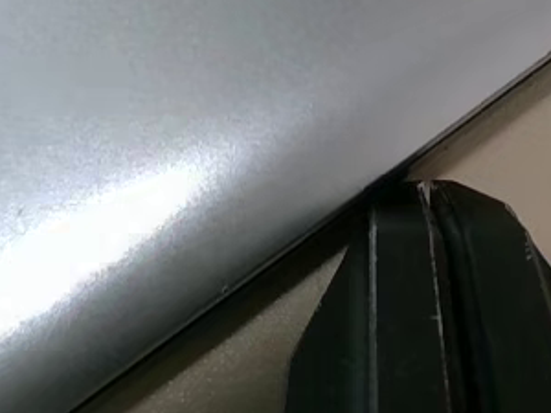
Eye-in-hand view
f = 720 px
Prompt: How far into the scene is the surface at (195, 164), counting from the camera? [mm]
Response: It's roughly 86 mm from the lens.

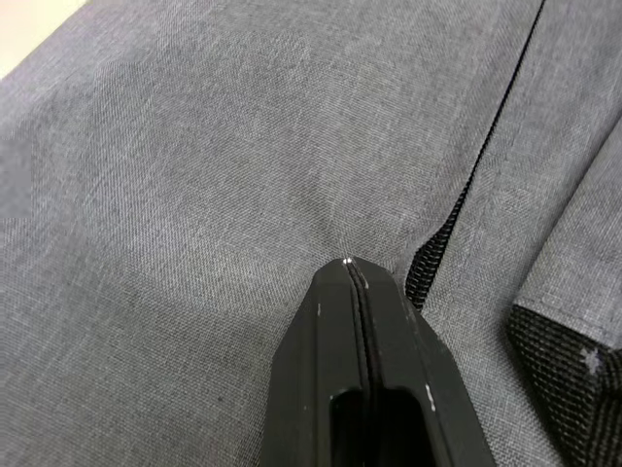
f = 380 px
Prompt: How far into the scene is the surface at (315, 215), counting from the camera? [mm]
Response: It's roughly 100 mm from the lens.

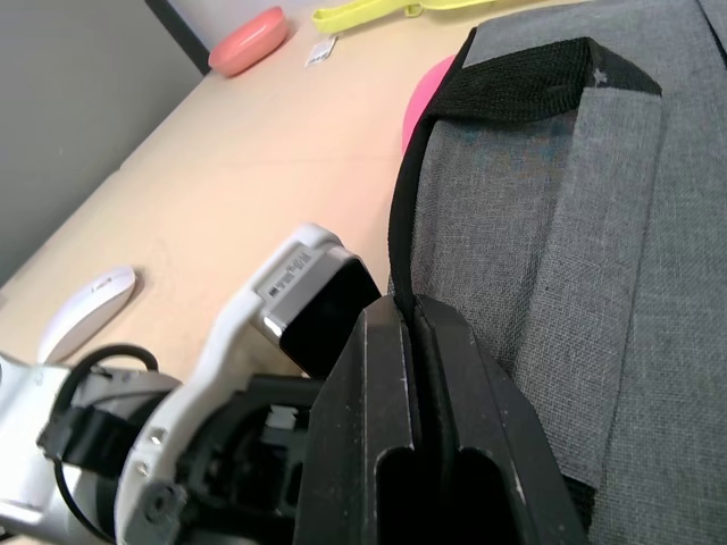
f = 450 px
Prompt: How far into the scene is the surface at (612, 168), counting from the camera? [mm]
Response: It's roughly 109 mm from the lens.

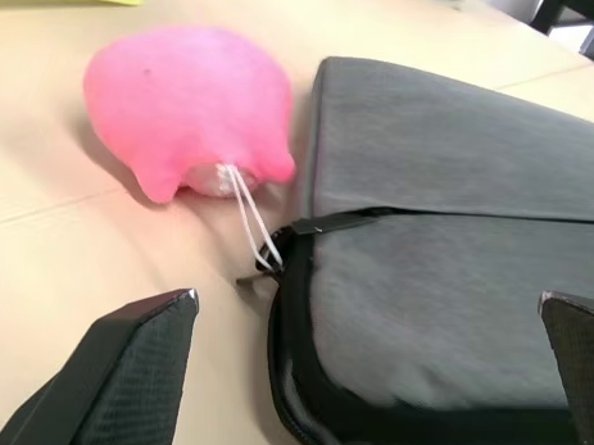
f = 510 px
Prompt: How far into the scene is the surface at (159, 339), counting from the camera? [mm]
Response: It's roughly 81 mm from the lens.

